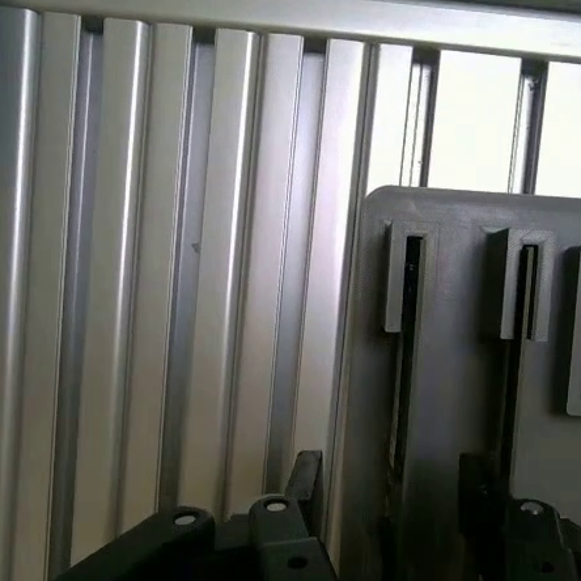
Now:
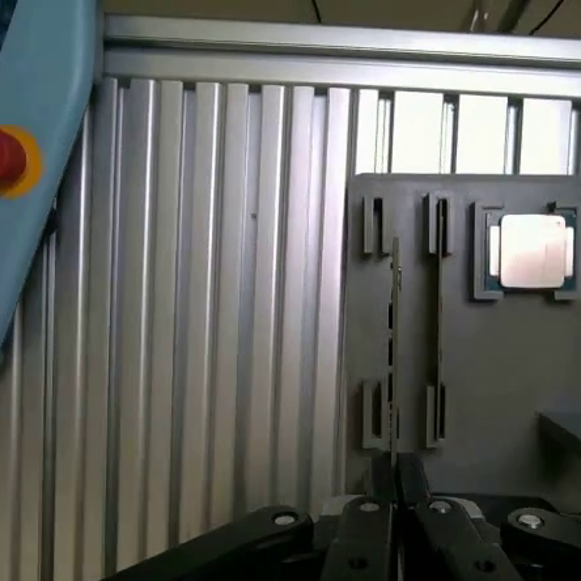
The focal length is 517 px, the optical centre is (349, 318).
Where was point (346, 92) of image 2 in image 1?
[357, 47]
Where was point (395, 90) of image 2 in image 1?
[442, 49]
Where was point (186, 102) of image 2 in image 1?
[88, 49]
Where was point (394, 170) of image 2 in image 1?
[435, 183]
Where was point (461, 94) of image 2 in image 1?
[552, 62]
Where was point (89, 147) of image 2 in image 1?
out of view
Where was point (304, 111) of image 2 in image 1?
[285, 75]
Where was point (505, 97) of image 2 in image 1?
out of view
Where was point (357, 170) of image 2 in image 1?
[373, 180]
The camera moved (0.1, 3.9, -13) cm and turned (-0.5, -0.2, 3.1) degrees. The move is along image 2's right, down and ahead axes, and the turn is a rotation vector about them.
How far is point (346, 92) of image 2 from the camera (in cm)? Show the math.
In image 1: (357, 47)
Lens distortion: small
With the camera's turn undone = (357, 47) rotated by (0.5, 0.2, -3.1) degrees = (344, 41)
Shift in y = 41 − 92 = -51 px
Pixels from centre = 41 − 318 = -277 px
Depth = (focal length × move down − pixels from centre × move ahead) ÷ shift = (517 × 3.9 − (-277) × (-13)) ÷ (-51) = (2016.3 − 3601) ÷ (-51) = -1584.7 ÷ (-51) = 31.1 cm
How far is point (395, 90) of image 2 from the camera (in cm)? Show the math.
In image 1: (442, 49)
Lens distortion: small
With the camera's turn undone = (442, 49) rotated by (0.5, 0.2, -3.1) degrees = (429, 38)
Shift in y = 38 − 90 = -52 px
Pixels from centre = 38 − 318 = -280 px
Depth = (focal length × move down − pixels from centre × move ahead) ÷ shift = (517 × 3.9 − (-280) × (-13)) ÷ (-52) = (2016.3 − 3640) ÷ (-52) = -1623.7 ÷ (-52) = 31.2 cm
